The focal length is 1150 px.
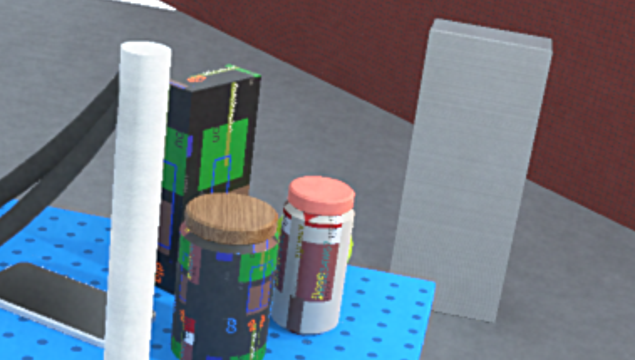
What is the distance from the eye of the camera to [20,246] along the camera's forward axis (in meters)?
1.114

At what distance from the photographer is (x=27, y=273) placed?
104.7 centimetres

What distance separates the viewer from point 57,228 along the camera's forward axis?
116.3cm

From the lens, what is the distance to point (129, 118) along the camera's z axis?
1.835ft

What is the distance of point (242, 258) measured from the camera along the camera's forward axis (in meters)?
0.897

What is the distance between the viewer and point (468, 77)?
2.782 m

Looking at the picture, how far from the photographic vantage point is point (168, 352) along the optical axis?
96.3 cm

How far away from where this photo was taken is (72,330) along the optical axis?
964 mm
